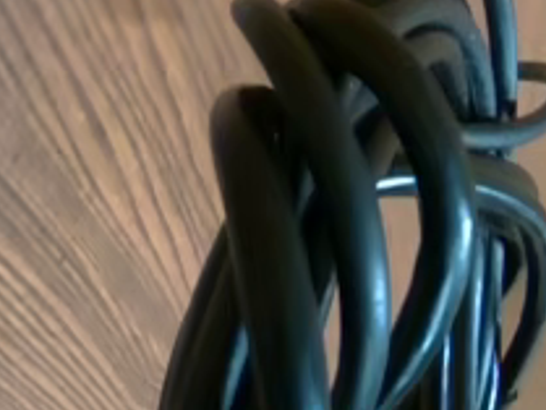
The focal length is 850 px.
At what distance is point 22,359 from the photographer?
0.271 m

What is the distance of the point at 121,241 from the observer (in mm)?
296

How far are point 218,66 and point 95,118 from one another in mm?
65

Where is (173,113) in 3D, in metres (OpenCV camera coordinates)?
(-0.034, -0.031, 0.293)

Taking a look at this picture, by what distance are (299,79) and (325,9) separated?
0.036 feet

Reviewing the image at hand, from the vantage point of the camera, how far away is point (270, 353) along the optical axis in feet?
0.251

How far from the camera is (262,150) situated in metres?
0.084

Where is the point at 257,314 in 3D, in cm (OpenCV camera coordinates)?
(-0.2, 1.0, 7.7)

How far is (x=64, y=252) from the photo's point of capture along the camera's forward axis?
10.55 inches

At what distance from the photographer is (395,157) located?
3.81 inches

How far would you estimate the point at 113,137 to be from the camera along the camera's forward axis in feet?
0.875

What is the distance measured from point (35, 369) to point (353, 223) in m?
0.221

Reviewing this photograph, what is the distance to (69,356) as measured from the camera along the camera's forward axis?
0.296 m

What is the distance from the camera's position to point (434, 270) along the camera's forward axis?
0.095 m

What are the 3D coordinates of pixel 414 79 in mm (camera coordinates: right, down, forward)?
(15, -13, 92)
